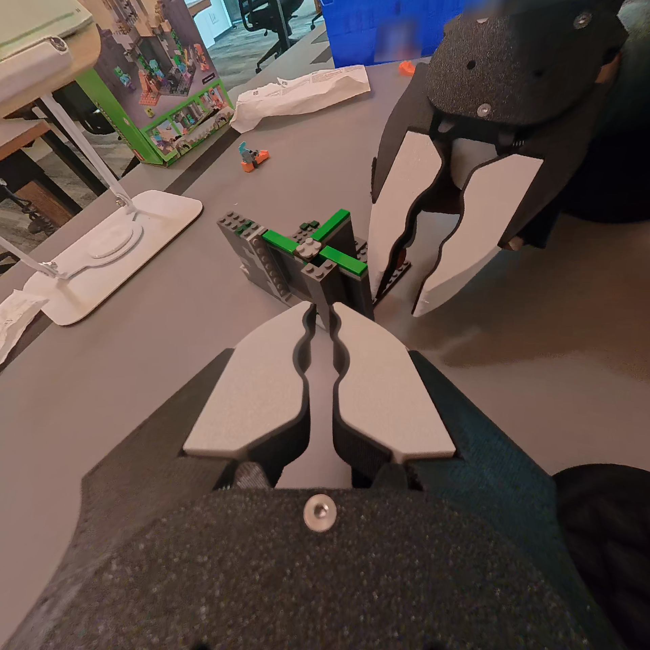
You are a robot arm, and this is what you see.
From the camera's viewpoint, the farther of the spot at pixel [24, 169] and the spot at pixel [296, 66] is the spot at pixel [24, 169].
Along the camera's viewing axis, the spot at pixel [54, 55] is 0.26 m out.
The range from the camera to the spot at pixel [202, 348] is 0.25 m.
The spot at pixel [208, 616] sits 0.04 m from the camera.
